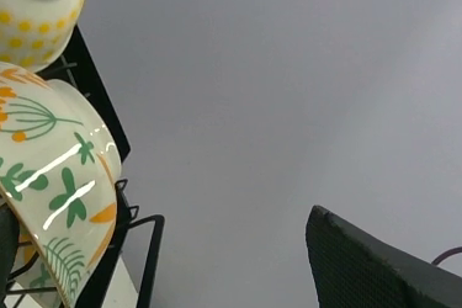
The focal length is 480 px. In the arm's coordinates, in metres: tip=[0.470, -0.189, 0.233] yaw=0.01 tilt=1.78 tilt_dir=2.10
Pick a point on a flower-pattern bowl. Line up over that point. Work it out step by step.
Flower-pattern bowl: at (33, 169)
Going straight down, the gripper lands at: (56, 277)
Gap right in the picture ≈ -0.033 m
Gap up in the picture ≈ 0.010 m
Picture right, in the arm's axes = (cos(yaw), sin(yaw)) = (cos(0.01), sin(0.01)) = (1.000, 0.010)
Picture up, in the arm's axes = (-sin(yaw), cos(yaw)) = (-0.010, 1.000)
Move = gap right × picture right + gap up × picture up = -0.033 × (1.000, 0.010) + 0.010 × (-0.010, 1.000) = (-0.033, 0.010) m
New position = tip + move = (0.470, -0.189) + (-0.033, 0.010) = (0.437, -0.179) m
Distance to move = √((-0.033)² + 0.010²) = 0.034 m
Already lined up (within 0.02 m)? 0.034 ≥ 0.02, so no
